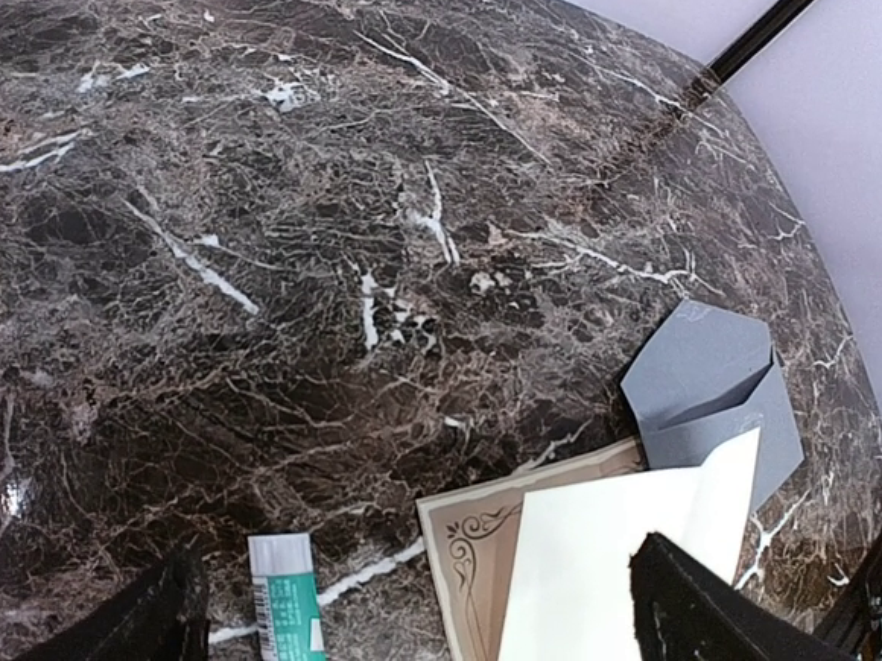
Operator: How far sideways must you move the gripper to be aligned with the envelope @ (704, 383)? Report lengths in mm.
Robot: It comes to 205 mm right.
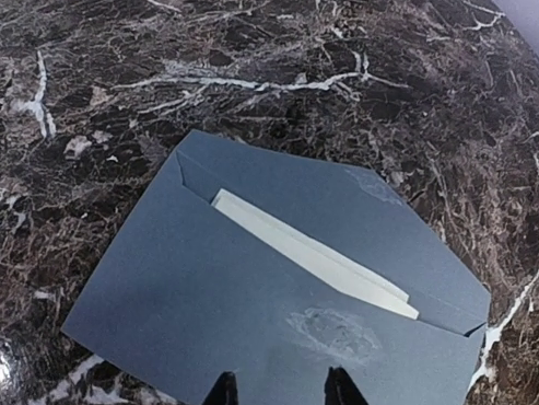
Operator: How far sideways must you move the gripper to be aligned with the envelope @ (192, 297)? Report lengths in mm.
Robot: It comes to 41 mm left.
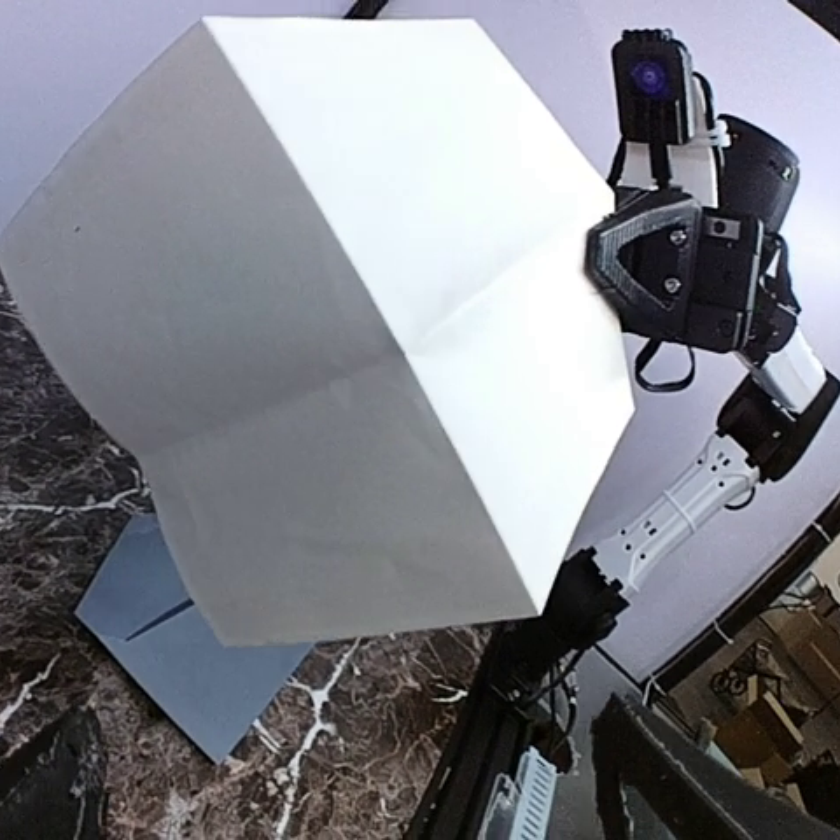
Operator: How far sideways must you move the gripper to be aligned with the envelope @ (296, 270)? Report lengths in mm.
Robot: It comes to 13 mm left.
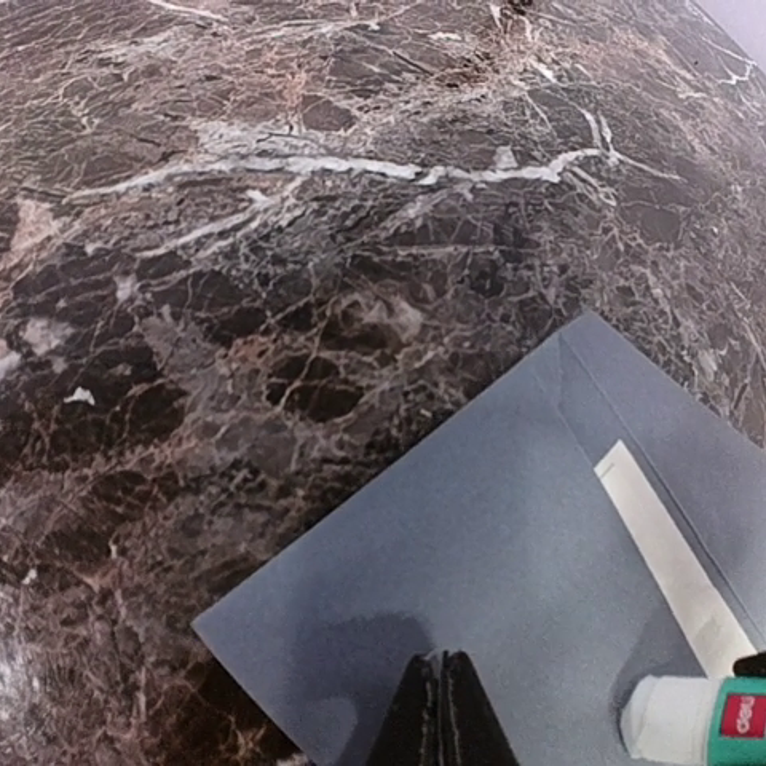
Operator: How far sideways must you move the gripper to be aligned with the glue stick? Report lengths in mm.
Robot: It comes to 52 mm right.
